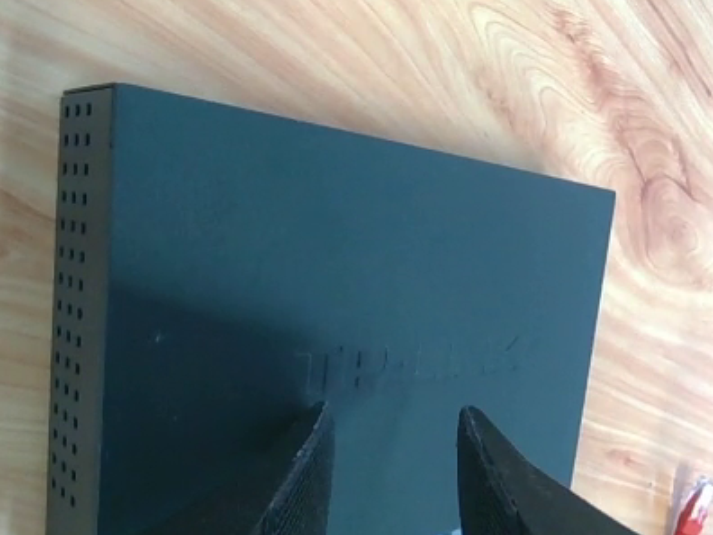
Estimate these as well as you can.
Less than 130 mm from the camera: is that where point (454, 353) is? No
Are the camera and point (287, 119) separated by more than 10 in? No
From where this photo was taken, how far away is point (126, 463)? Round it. 12 cm
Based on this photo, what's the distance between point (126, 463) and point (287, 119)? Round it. 7 cm
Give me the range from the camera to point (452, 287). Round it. 17 cm
